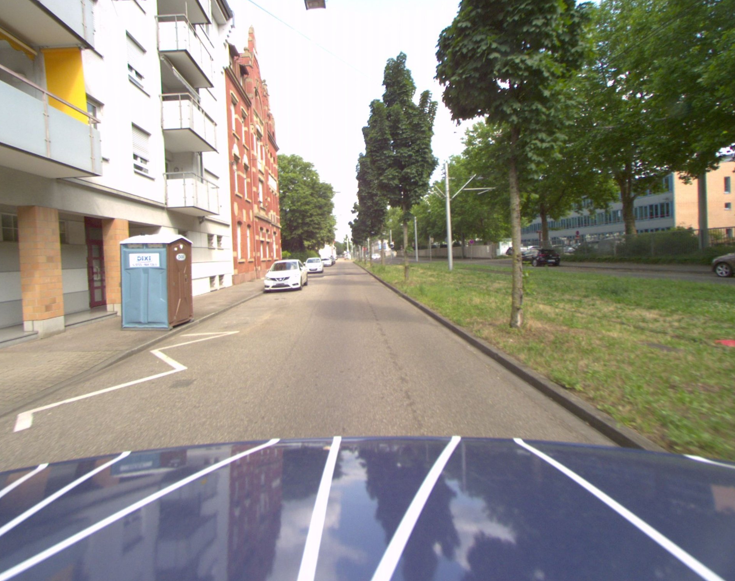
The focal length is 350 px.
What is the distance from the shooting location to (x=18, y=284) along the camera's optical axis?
7.68 metres

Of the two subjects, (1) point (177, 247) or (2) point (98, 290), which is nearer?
(1) point (177, 247)

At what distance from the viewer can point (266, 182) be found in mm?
28422

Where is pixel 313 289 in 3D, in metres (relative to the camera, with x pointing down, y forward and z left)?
(-0.10, 18.08, 2.85)

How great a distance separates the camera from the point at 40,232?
6.83 m

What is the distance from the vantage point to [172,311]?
7865 mm

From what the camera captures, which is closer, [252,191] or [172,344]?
[172,344]

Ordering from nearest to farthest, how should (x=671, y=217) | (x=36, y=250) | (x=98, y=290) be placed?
(x=36, y=250) < (x=98, y=290) < (x=671, y=217)

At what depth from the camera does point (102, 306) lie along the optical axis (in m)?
10.9

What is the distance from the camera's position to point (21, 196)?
6.39m

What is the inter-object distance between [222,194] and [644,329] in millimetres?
17915

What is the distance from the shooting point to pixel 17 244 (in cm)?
661

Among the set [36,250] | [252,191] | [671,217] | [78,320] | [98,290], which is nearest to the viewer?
[36,250]

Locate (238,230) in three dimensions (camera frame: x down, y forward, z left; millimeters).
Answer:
(-3804, 21281, 8171)

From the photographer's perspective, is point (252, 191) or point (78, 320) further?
point (252, 191)

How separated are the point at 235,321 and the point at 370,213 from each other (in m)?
17.0

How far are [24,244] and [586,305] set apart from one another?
1308 centimetres

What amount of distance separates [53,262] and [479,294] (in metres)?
11.8

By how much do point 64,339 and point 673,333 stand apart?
12.1 metres

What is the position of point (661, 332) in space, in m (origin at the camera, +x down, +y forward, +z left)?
(0.70, 6.64, -5.04)

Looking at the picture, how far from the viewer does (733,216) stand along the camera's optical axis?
4707cm

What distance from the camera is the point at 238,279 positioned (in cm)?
2025

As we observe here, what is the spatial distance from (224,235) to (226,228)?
1.93ft
